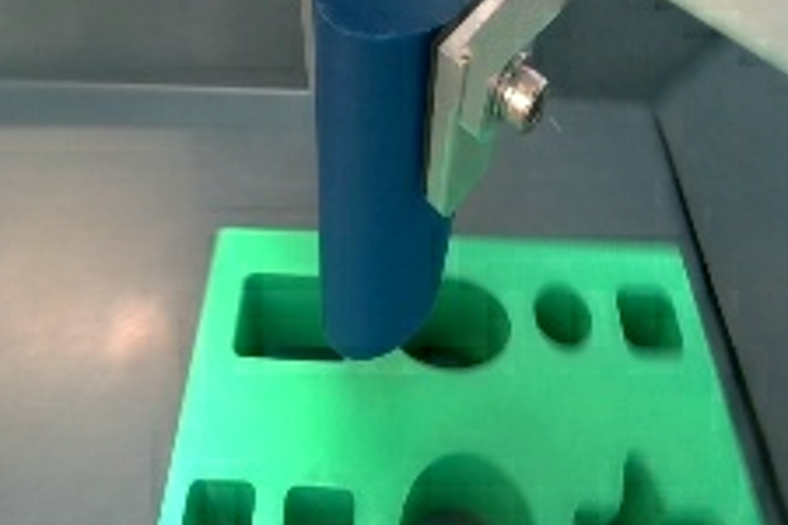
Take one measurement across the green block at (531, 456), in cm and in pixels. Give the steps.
Actual size: about 22.8 cm
Edge pixels: (173, 456), (737, 456)
Size in the image = 737 - 173 = 564 px
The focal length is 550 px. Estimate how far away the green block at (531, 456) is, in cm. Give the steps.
Depth = focal length * actual size / size in the image = 550 * 22.8 / 564 = 22.2 cm
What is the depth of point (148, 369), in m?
0.294
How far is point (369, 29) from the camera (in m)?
0.107
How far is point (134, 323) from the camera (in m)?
0.307
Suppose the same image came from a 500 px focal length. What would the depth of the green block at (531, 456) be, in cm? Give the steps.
Depth = focal length * actual size / size in the image = 500 * 22.8 / 564 = 20.2 cm
